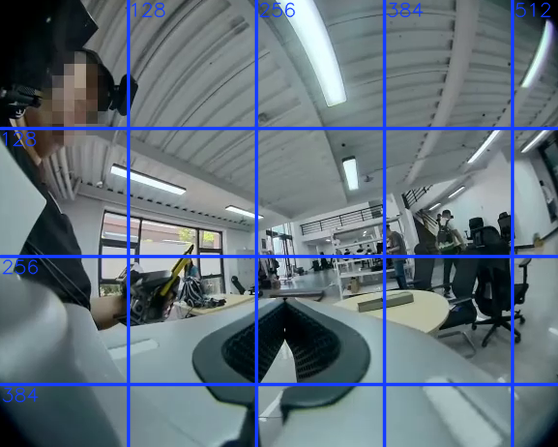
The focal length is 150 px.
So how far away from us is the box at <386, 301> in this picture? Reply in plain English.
Close to 0.91 meters.
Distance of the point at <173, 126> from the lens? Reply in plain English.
1.40 meters from the camera.
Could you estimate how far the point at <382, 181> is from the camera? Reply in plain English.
Estimated at 3.43 meters.
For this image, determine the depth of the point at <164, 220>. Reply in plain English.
3.42 meters, roughly.
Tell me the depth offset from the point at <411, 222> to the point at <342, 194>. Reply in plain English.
Looks like -0.66 meters.
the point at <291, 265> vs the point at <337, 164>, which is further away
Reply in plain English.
the point at <291, 265>
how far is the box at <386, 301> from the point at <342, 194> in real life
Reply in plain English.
roughly 3.22 meters
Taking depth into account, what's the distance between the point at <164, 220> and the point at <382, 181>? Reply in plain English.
Just about 6.04 meters.
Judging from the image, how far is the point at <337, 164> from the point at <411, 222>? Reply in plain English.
~4.30 meters
